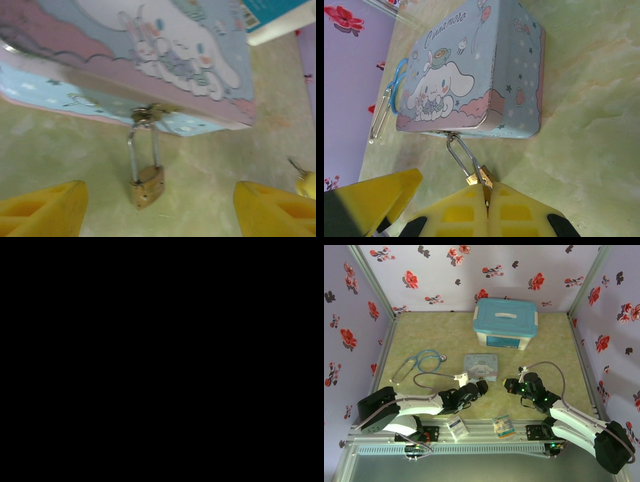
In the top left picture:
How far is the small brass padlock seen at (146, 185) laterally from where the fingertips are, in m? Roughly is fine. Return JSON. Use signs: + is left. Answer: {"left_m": 0.01}
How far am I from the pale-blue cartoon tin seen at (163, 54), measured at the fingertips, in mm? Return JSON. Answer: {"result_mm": 67}
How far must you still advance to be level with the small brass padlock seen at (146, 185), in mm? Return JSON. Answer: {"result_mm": 35}
